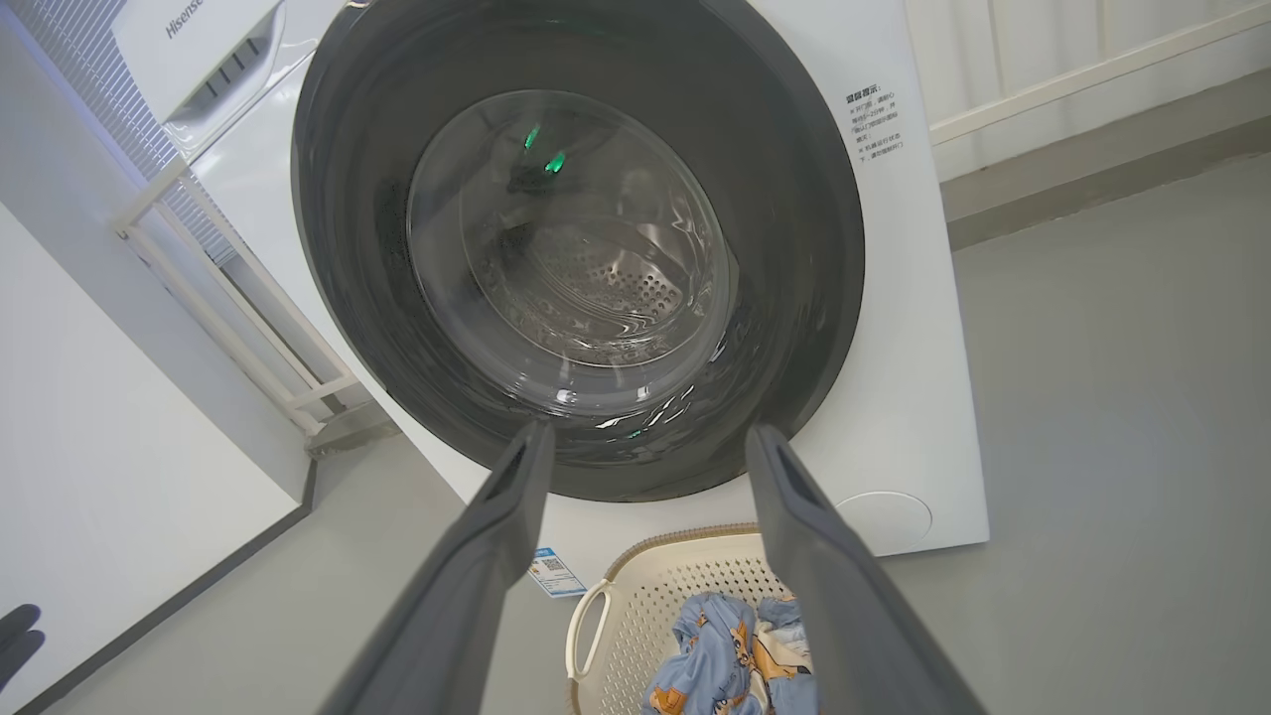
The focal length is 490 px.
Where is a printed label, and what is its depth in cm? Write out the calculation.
Location: (876, 127)
Endpoints: (867, 88), (879, 157)
Size in pixels = √((879 − 867)² + (157 − 88)²) = 70 px
Real size ≈ 4.5 cm
Distance = focal length × real size / size in pixels = 490 × 4.5 / 70 = 31.5 cm
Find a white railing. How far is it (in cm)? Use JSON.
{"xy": [289, 398], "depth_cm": 163.0}
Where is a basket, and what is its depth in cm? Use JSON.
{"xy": [681, 564], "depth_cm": 56.3}
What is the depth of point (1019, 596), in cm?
46.1
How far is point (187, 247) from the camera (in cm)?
142.9
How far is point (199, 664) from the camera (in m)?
1.035
